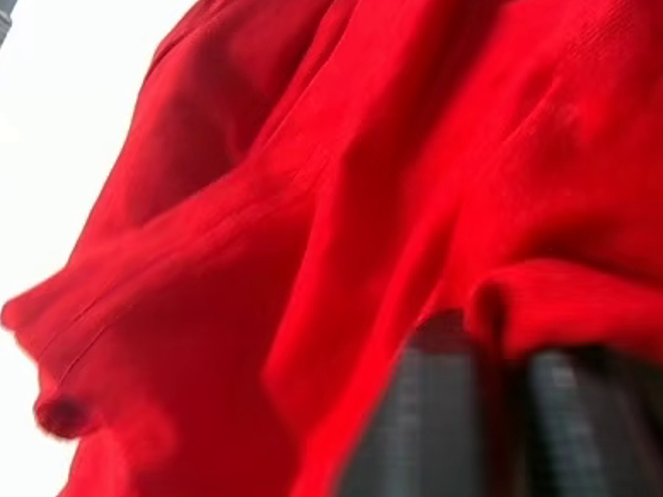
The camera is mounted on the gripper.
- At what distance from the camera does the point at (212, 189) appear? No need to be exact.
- Approx. 16 cm
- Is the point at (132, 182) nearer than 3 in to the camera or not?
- No
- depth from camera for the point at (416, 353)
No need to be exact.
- Approx. 7 cm
